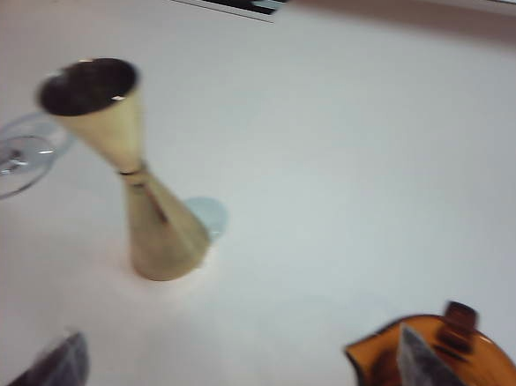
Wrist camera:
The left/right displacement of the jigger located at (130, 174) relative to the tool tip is 7 cm left.
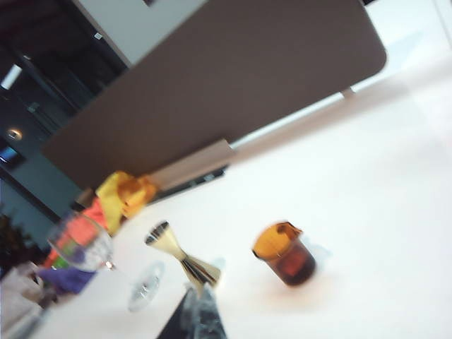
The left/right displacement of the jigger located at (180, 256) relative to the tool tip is 7 cm left.
